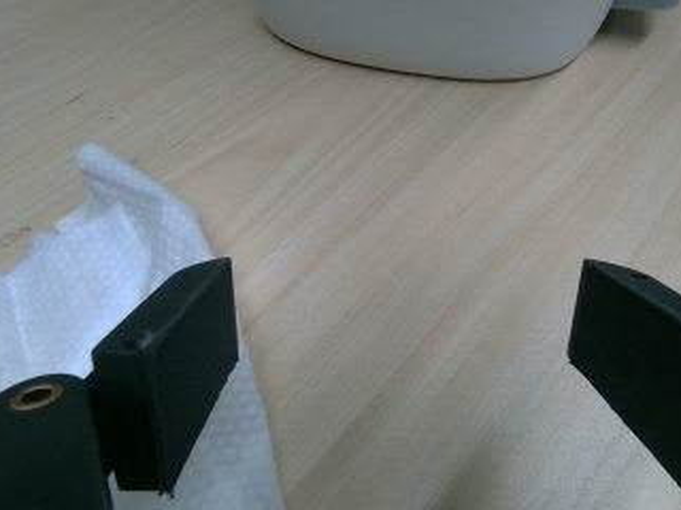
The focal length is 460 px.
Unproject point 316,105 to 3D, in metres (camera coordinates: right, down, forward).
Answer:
(-0.011, -0.069, 0.213)

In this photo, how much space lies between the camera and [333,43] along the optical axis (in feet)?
0.72

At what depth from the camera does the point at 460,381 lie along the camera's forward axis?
0.14m

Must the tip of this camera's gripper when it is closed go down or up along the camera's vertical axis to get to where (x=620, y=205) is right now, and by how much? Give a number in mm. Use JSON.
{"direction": "up", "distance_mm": 27}

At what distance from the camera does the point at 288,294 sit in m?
0.16

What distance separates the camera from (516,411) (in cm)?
13.4

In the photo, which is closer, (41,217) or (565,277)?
(565,277)

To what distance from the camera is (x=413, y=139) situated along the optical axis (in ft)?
0.65

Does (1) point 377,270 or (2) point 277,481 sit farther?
(1) point 377,270

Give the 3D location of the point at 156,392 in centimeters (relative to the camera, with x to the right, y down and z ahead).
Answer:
(-2.7, 2.0, 6.8)

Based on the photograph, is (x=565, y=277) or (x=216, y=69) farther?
(x=216, y=69)

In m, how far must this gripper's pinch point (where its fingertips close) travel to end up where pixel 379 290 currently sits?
0.05

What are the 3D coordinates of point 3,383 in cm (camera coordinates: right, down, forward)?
(-10.1, 3.9, 14.2)

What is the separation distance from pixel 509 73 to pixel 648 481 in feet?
0.56

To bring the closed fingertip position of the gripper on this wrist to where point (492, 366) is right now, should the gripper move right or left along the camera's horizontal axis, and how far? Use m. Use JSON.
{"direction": "right", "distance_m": 0.032}

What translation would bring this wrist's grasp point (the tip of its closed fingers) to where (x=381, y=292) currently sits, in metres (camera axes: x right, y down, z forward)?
(-0.001, 0.005, 0.045)

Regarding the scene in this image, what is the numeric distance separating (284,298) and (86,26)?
0.21 meters

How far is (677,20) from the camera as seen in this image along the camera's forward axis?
0.772 ft

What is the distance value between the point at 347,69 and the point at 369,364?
15.0 centimetres

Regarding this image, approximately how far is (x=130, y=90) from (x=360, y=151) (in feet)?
0.40

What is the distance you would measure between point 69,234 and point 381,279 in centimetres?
11.1

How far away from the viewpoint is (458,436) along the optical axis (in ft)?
0.43

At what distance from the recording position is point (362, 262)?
16.5 centimetres

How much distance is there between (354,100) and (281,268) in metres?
0.09

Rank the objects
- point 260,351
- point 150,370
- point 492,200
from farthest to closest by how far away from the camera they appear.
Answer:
point 492,200 → point 260,351 → point 150,370

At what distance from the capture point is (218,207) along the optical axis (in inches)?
7.22

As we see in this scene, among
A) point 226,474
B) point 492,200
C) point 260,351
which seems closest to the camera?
point 226,474
